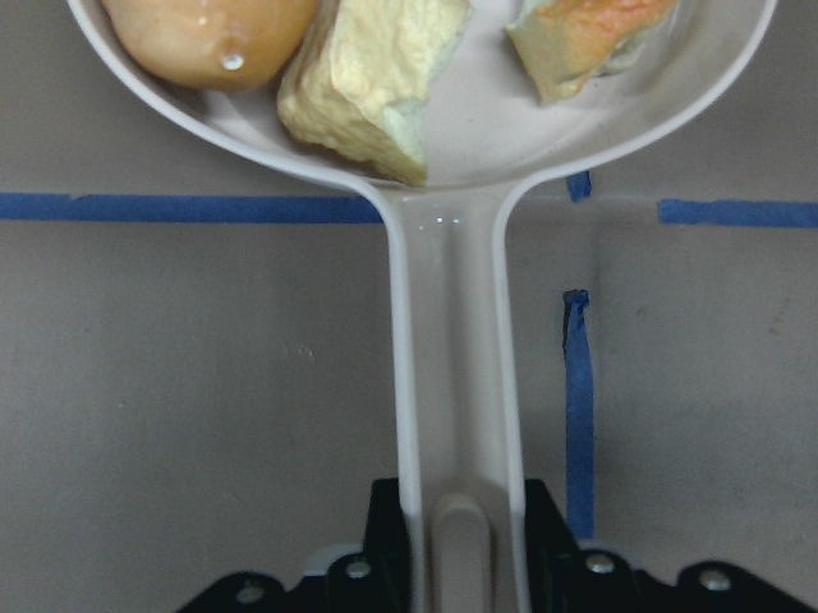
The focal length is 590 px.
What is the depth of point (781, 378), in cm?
22.0
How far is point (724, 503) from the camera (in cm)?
21.6
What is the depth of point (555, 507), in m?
0.142
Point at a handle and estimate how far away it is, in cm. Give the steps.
Position in the image: (455, 390)
Edges: (397, 404), (515, 399)
Size in pixels = sqrt((515 - 397)^2 + (404 - 399)^2) = 118 px
Actual size: about 2.9 cm
Distance = focal length * actual size / size in pixels = 590 * 2.9 / 118 = 14.5 cm
